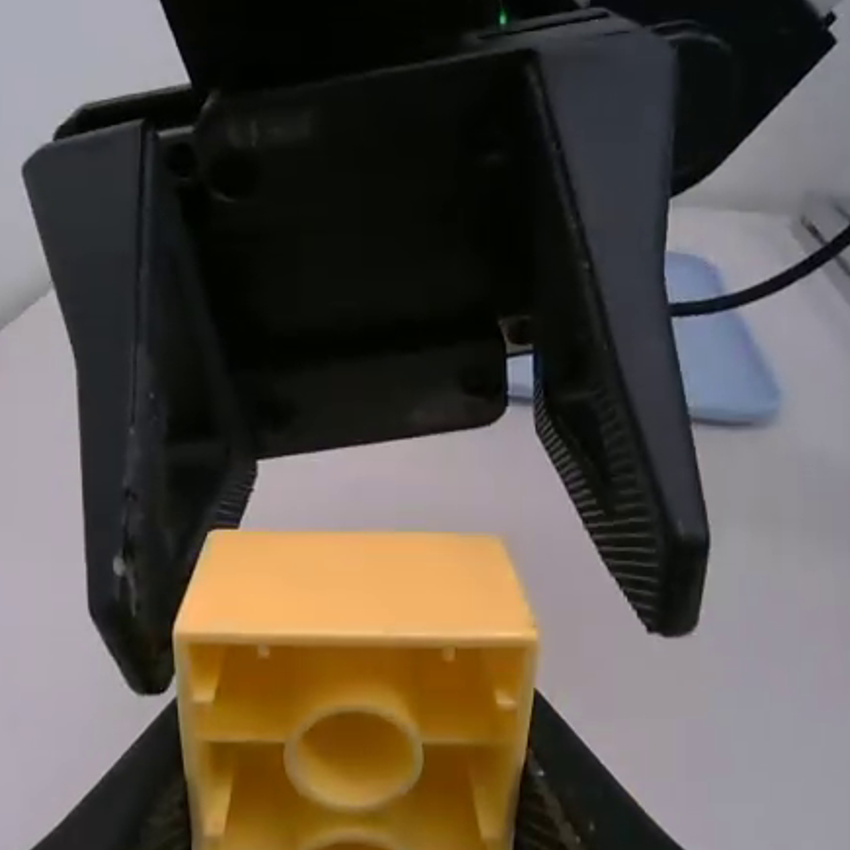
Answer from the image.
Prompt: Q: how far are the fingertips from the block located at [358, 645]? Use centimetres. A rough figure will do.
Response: about 3 cm

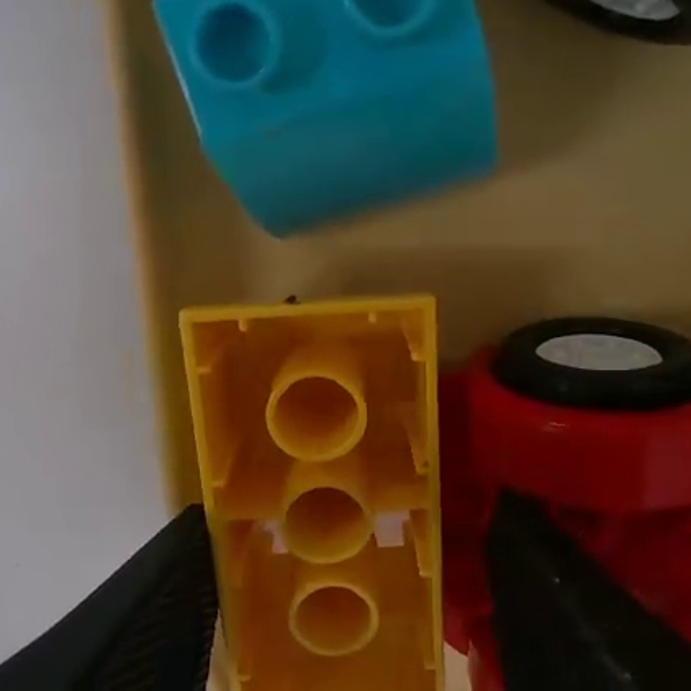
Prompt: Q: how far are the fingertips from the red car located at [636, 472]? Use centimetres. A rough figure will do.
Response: about 4 cm

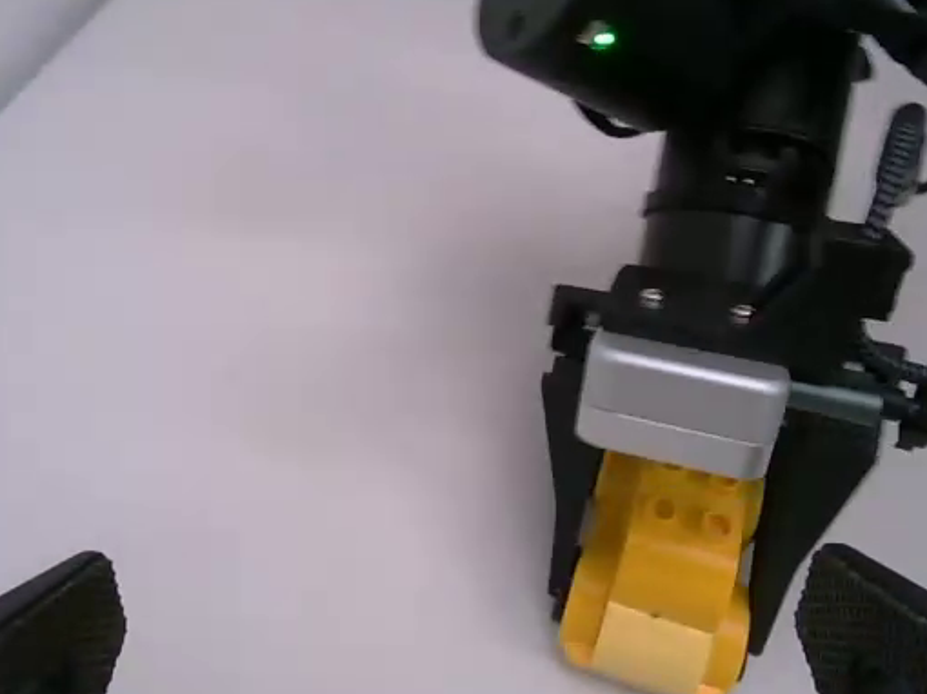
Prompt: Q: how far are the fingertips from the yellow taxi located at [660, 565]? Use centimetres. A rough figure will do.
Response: about 14 cm

